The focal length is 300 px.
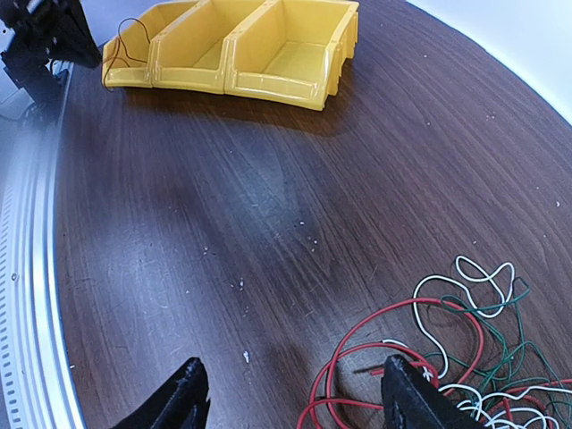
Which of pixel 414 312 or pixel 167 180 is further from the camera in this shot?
pixel 167 180

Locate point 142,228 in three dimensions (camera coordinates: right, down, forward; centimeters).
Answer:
(-15.1, 1.6, 28.5)

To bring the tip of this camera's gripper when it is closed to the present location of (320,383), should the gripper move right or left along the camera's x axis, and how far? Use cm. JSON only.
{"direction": "right", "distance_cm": 2.1}

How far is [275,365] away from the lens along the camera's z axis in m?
0.21

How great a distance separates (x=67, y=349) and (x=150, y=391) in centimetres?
10.9

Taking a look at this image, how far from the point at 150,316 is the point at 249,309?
93mm

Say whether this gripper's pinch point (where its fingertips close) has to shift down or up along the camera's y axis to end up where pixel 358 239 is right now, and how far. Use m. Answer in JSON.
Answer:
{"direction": "up", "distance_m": 0.032}

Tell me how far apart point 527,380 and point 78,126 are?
0.65m

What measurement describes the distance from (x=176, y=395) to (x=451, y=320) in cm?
22.3

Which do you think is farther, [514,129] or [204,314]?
[514,129]

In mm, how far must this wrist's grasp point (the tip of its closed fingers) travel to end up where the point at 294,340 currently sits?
138

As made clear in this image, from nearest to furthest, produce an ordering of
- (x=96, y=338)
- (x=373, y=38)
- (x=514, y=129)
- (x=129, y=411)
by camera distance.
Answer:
1. (x=129, y=411)
2. (x=96, y=338)
3. (x=514, y=129)
4. (x=373, y=38)

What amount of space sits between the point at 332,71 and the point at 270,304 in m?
0.24

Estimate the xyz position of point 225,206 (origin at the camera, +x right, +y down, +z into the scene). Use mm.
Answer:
(-62, -5, 288)

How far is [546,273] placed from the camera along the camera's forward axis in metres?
0.22

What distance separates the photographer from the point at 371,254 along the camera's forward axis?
0.25 meters

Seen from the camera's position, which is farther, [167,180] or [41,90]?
[41,90]

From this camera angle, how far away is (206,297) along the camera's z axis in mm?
246

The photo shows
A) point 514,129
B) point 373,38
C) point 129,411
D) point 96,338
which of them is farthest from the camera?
point 373,38

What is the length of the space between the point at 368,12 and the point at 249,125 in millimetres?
353

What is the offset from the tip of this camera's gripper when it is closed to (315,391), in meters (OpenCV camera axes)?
(0.018, 0.080, 0.110)

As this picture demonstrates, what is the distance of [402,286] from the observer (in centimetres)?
23.4

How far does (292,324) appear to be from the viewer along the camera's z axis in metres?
0.23

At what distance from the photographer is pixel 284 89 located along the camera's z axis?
0.31 meters

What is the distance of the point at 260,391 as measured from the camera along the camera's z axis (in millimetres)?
204

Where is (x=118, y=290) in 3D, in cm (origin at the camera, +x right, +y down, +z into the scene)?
(-16.6, 7.5, 25.5)

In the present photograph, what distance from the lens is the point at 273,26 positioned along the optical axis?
364 mm
